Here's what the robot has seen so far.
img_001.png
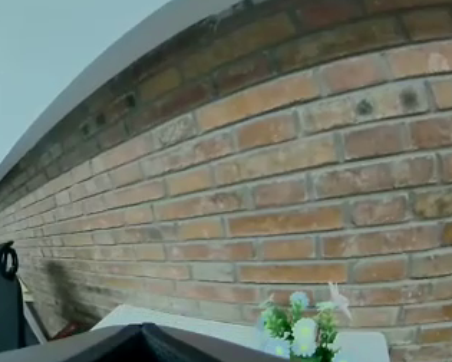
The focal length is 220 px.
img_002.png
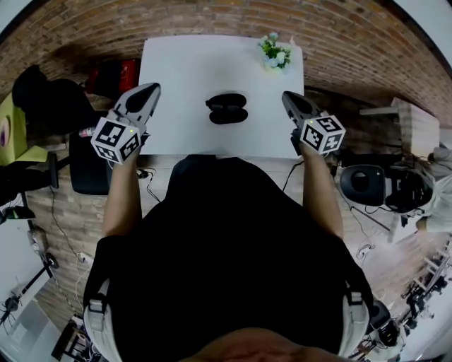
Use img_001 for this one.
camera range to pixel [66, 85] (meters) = 0.369
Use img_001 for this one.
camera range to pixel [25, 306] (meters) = 1.046
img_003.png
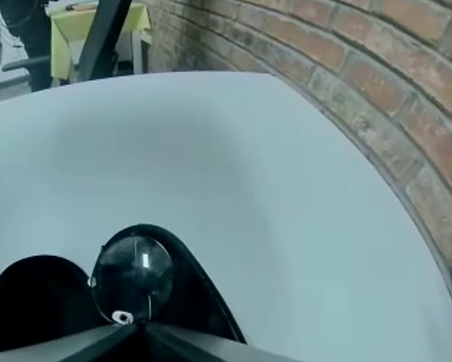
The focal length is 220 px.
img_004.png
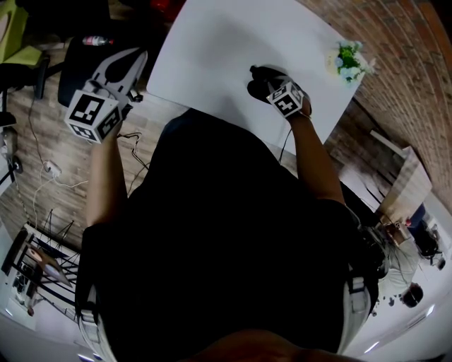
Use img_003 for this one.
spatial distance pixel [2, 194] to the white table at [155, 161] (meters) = 0.168
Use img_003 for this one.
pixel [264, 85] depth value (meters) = 0.444
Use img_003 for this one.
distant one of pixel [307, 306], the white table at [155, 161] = white table at [155, 161]
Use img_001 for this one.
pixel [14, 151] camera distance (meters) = 0.533
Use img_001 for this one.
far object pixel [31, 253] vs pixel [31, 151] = pixel [31, 253]
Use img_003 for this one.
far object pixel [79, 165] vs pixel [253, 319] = pixel [79, 165]
